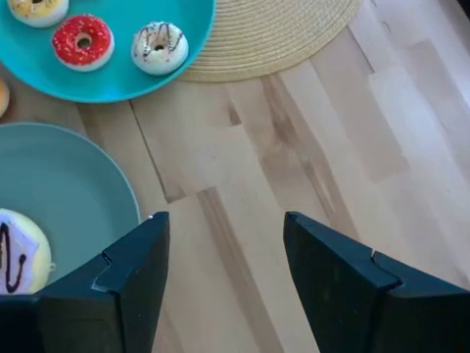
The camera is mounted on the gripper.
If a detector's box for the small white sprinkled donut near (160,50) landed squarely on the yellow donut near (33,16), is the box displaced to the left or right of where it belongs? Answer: left
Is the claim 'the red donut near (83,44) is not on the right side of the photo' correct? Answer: yes
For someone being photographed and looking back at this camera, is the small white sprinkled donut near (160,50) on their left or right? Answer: right
